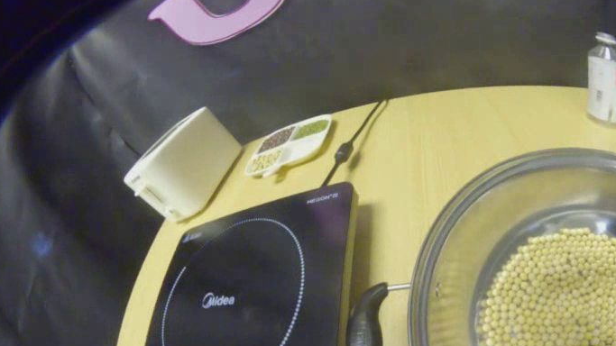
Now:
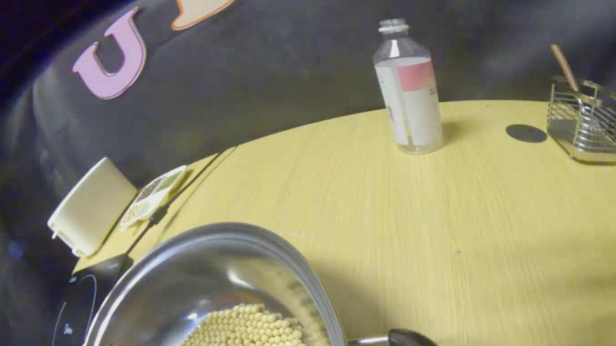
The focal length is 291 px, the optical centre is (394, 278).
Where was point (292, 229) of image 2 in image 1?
hidden
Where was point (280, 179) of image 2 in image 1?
[500, 130]
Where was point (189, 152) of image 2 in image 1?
[328, 103]
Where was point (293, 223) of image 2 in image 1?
hidden
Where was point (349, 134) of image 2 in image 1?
[534, 102]
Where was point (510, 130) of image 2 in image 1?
out of view
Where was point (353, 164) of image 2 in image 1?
[566, 127]
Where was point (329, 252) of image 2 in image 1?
hidden
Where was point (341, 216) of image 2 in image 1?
hidden
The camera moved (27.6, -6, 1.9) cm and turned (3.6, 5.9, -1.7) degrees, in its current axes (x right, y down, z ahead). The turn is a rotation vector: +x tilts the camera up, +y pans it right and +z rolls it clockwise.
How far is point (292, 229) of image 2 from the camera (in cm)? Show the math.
Match in image 1: hidden, so can't triangulate
Estimated depth ≈ 28.9 cm
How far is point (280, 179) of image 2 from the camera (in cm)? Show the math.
Match in image 1: (500, 130)
Lens distortion: too large to triangulate
Estimated depth ≈ 35.4 cm
